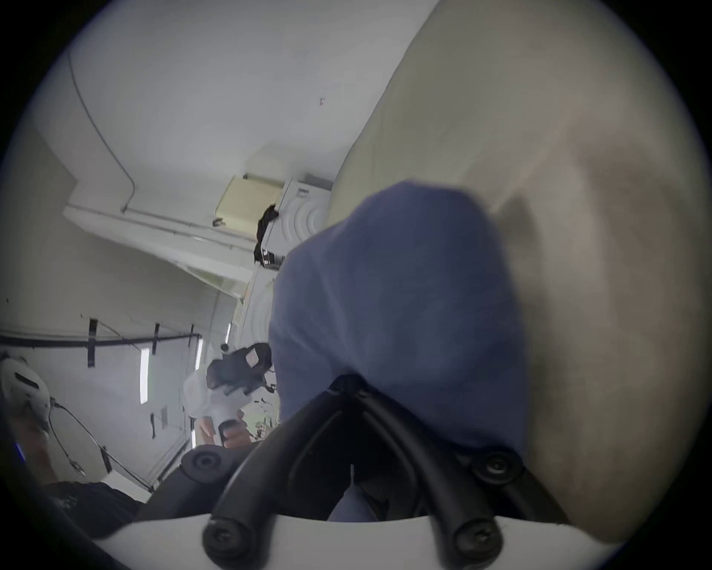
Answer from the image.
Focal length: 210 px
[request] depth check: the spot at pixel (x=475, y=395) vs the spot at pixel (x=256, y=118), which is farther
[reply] spot at pixel (x=256, y=118)
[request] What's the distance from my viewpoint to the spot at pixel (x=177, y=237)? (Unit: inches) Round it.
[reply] 68
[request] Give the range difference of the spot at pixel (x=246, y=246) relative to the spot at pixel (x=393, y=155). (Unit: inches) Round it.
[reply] 67
